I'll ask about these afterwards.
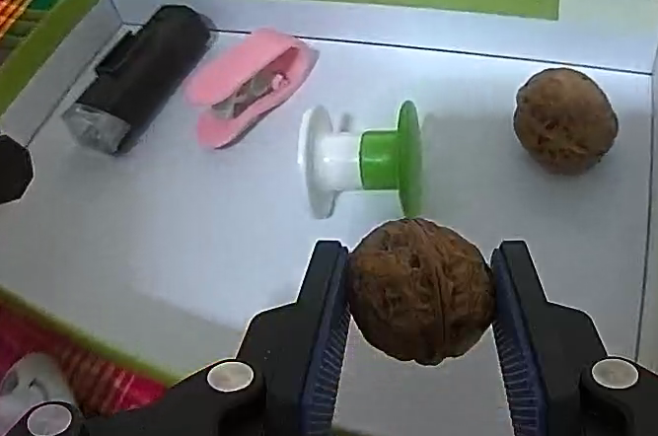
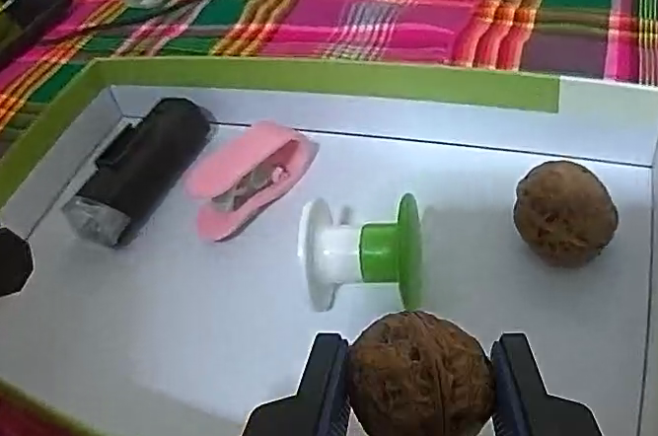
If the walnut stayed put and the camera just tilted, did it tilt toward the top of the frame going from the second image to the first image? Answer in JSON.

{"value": "no"}

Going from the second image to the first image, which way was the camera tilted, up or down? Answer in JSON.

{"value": "down"}

